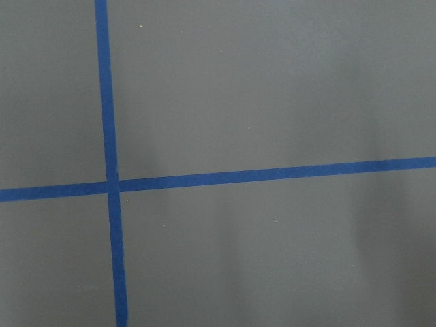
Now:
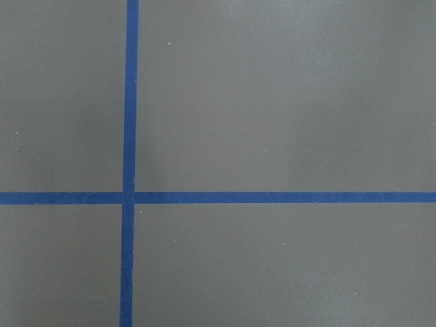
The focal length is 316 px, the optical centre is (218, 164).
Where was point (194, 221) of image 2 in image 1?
[181, 205]
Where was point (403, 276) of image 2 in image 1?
[401, 245]
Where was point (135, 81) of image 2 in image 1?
[109, 68]
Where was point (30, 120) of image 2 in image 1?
[7, 116]
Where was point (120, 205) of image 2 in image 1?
[105, 194]
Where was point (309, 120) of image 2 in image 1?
[292, 93]
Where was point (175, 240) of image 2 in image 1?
[164, 225]
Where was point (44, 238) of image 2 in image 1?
[33, 233]
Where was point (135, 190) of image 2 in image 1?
[119, 178]
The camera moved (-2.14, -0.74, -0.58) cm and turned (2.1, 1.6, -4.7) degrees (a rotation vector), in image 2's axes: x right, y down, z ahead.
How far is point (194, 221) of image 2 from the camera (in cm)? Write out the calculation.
In image 1: (181, 205)
Lens distortion: small
Without the rotation = (181, 205) rotated by (-2.1, -1.6, 4.7) degrees = (168, 213)
Disparity in x = 168 - 194 = -26 px
Pixels from centre = 168 - 218 = -50 px
Depth = (focal length * move right - pixels from centre * move ahead) / disparity = (316 * (-2.14) - (-50) * (-0.58)) / (-26) = (-676.24 - 29) / (-26) = -705.24 / (-26) = 27.1 cm
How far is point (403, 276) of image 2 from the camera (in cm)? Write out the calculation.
In image 1: (401, 245)
Lens distortion: small
Without the rotation = (401, 245) rotated by (-2.1, -1.6, 4.7) degrees = (384, 270)
Disparity in x = 384 - 403 = -19 px
Pixels from centre = 384 - 218 = 166 px
Depth = (focal length * move right - pixels from centre * move ahead) / disparity = (316 * (-2.14) - 166 * (-0.58)) / (-19) = (-676.24 - (-96.28)) / (-19) = -579.96 / (-19) = 30.5 cm
